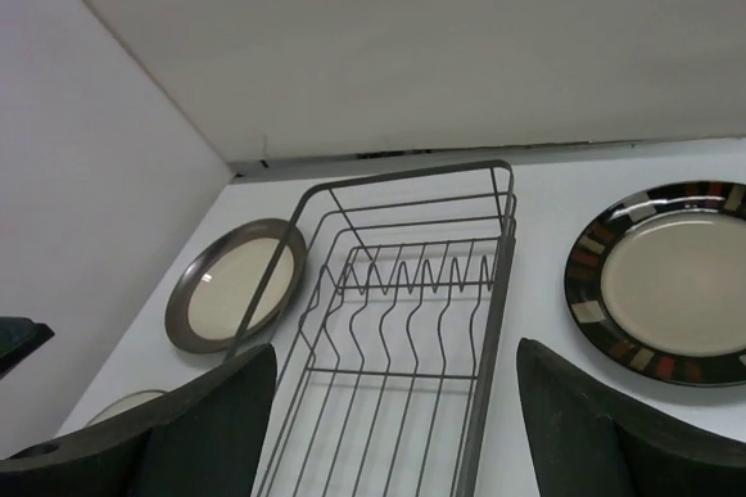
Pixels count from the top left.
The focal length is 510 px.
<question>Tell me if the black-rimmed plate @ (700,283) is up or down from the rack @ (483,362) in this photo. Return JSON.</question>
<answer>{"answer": "up"}</answer>
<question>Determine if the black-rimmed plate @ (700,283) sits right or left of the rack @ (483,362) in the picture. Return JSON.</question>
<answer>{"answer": "right"}</answer>
